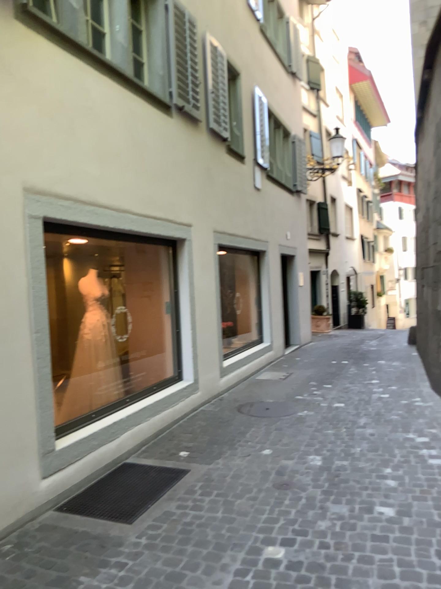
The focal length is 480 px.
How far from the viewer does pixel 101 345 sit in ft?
14.6

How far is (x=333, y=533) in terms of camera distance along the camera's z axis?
2.83 meters

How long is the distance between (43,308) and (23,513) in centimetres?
137

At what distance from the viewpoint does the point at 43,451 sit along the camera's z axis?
3.39 m

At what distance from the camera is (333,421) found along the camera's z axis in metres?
4.98

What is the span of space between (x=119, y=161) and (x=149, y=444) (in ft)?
8.63

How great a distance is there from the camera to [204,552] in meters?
2.76

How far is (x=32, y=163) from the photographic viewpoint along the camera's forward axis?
134 inches

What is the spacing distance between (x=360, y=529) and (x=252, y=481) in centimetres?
100

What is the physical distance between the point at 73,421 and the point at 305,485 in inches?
76.3

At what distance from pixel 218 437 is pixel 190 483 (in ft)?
3.29

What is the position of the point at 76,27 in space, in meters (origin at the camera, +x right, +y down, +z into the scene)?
(-1.16, -2.10, 3.85)

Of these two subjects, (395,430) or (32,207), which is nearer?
(32,207)

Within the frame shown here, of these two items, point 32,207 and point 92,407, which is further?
point 92,407

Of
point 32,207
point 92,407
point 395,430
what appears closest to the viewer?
point 32,207

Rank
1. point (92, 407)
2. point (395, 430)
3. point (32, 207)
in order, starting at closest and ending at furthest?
point (32, 207)
point (92, 407)
point (395, 430)

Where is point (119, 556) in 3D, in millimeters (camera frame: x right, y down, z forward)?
(-582, 1504, 2766)

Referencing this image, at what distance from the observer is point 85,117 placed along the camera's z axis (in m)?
3.97

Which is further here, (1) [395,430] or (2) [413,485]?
(1) [395,430]

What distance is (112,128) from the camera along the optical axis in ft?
14.2

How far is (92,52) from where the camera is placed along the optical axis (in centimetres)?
406

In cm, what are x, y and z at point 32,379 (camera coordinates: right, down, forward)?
(-129, 59, 331)

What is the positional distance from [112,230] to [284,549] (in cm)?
290
